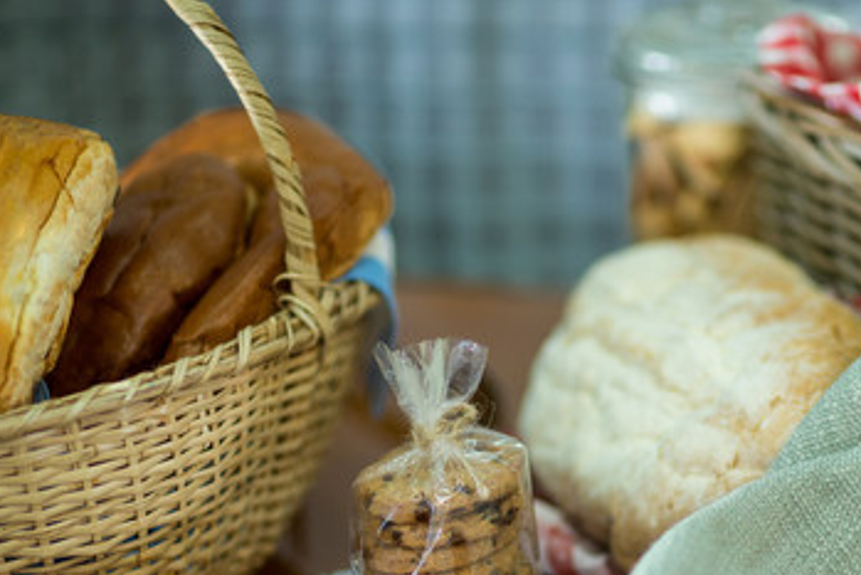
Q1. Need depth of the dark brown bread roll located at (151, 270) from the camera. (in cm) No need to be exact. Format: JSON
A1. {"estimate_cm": 90}

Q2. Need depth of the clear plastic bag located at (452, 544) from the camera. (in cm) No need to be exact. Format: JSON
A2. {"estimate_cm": 84}

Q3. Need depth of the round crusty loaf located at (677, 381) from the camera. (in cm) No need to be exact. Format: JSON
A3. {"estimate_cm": 96}

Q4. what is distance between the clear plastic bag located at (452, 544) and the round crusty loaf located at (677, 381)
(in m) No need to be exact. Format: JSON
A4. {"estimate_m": 0.17}

